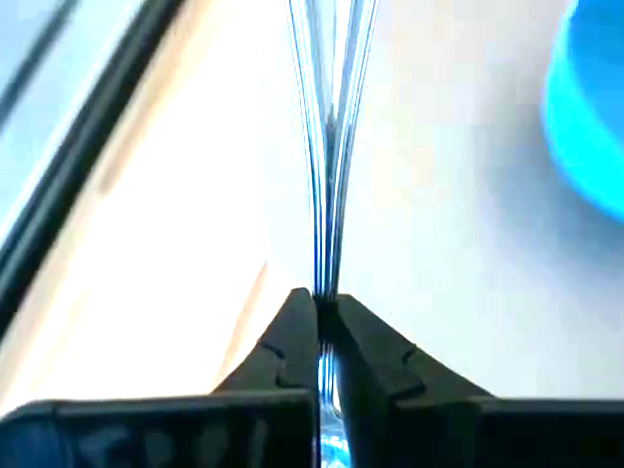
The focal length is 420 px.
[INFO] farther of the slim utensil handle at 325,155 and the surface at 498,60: surface at 498,60
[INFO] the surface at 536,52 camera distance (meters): 0.274
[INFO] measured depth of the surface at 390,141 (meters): 0.266
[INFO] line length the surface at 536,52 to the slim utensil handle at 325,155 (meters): 0.249
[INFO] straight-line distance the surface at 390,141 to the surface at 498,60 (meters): 0.089
